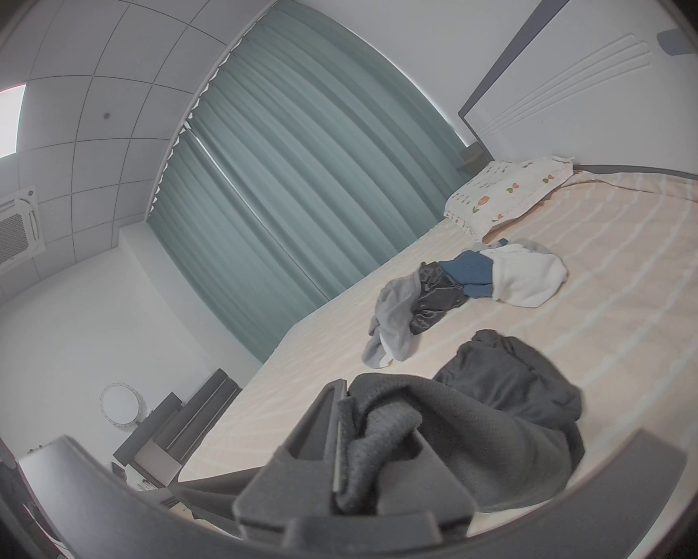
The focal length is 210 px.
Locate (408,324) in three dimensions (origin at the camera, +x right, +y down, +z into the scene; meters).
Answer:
(0.148, 0.113, 0.504)

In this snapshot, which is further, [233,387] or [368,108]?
[233,387]

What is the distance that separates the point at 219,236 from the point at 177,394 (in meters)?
2.01

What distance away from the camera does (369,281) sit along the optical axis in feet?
4.22

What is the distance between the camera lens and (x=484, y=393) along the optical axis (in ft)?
0.75

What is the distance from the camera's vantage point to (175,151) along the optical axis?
1.71m

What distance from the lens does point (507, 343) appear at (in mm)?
276

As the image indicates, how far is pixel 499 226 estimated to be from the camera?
1.820ft

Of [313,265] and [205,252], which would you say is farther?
[205,252]

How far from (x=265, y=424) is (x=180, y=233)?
8.695 feet

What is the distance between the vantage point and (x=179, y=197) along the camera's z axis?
1.94 m

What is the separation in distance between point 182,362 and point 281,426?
257.7 centimetres

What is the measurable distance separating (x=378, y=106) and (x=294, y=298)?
1.86 m

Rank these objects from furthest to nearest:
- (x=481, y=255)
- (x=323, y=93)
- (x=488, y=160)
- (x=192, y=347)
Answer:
(x=192, y=347)
(x=323, y=93)
(x=488, y=160)
(x=481, y=255)

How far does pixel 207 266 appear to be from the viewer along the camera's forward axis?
2.23 m

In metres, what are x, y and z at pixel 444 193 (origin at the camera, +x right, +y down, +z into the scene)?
(0.713, -0.633, 1.389)

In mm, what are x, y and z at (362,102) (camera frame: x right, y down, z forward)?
(102, -1308, 1236)

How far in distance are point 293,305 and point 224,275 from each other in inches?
36.91

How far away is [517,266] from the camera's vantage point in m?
0.32

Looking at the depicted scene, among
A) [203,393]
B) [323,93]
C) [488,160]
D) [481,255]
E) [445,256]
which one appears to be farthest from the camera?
[203,393]

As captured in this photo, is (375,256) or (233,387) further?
(233,387)

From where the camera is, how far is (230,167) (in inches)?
65.05

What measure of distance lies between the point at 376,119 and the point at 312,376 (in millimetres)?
1660
